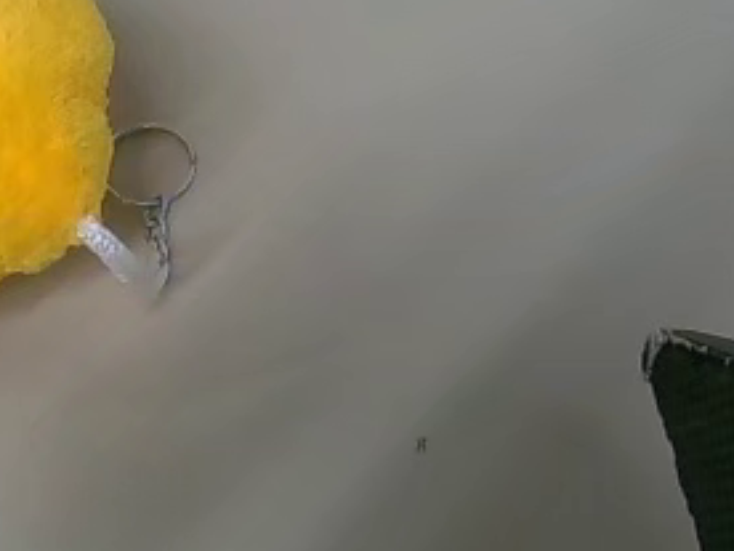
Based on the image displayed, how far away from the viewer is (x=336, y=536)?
139mm

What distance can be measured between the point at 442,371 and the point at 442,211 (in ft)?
0.091

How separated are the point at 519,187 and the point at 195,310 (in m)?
0.055

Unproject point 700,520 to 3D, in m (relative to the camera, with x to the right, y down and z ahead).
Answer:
(0.030, 0.022, 0.102)

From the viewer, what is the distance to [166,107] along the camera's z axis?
17.3 centimetres

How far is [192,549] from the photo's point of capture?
136 millimetres

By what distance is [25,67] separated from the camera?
0.128 meters

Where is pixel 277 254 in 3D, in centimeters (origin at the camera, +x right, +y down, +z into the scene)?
(-1.4, -0.3, 16.3)

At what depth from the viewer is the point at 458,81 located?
18.2 cm

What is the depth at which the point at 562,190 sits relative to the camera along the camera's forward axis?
0.173 metres

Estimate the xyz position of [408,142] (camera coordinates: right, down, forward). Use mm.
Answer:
(6, -22, 175)

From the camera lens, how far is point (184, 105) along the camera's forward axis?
0.571ft

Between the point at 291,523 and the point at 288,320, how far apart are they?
31 millimetres

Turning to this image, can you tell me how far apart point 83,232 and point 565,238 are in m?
0.074

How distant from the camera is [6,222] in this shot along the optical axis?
0.132 m

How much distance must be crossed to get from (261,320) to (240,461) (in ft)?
0.074

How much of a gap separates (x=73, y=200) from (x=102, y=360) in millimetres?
27

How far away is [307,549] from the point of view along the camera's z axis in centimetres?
13.7
